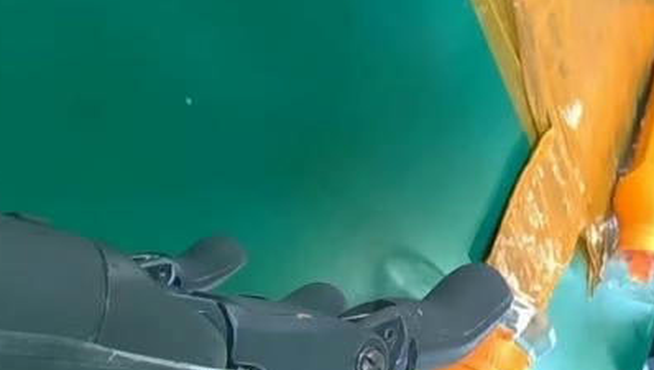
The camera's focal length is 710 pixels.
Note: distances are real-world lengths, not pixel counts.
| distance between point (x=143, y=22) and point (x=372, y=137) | 14.9 cm |
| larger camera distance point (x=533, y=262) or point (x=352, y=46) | point (x=533, y=262) |
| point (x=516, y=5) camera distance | 44.7 cm |
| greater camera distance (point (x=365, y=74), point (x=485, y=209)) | point (x=485, y=209) |
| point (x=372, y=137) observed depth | 36.4 cm |
